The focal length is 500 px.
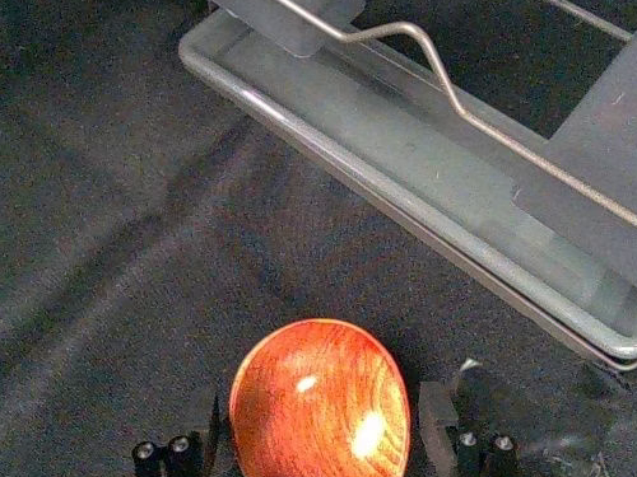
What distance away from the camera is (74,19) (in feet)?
0.83

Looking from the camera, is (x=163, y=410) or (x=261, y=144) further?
(x=261, y=144)

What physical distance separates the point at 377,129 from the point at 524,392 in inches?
4.88

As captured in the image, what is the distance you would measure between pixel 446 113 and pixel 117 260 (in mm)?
161

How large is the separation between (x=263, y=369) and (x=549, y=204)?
111 millimetres

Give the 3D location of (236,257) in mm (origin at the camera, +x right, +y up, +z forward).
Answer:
(-35, -8, 213)

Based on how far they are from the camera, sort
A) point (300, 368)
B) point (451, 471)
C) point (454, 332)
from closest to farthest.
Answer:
1. point (451, 471)
2. point (300, 368)
3. point (454, 332)

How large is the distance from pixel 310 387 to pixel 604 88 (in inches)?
4.97

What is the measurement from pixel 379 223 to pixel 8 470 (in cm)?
17.1

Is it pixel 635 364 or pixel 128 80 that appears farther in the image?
pixel 128 80

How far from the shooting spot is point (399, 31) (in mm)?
137

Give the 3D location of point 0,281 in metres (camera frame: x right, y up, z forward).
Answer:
(-0.134, -0.018, 0.203)

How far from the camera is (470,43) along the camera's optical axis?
26.6 centimetres

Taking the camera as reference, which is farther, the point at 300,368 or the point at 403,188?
the point at 403,188

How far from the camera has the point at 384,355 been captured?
6.94 inches

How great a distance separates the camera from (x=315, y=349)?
17.8 cm

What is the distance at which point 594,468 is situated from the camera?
185 millimetres

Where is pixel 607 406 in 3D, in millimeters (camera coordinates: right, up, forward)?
(106, -62, 195)

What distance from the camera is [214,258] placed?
21.2 cm

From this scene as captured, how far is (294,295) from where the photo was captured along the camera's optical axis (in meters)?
0.21

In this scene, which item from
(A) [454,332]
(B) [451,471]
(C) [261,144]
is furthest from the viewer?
(C) [261,144]

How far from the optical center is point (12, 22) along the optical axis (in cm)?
25.1

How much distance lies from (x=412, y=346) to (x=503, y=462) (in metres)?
0.07
